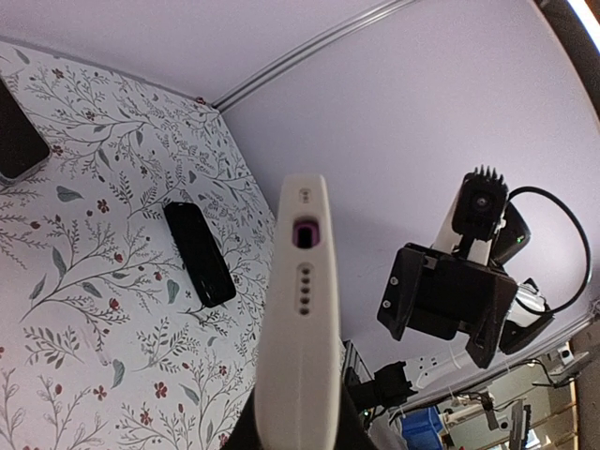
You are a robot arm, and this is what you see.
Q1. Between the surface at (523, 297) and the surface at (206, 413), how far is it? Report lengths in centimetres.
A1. 46.3 centimetres.

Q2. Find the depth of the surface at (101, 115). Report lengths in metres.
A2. 0.356 metres.

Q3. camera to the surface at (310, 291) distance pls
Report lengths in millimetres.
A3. 65 millimetres.

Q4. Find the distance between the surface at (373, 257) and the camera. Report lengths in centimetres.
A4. 78.6 centimetres.

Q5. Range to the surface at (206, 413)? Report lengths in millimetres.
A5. 291 millimetres.

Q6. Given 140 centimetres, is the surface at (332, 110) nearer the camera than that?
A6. Yes.

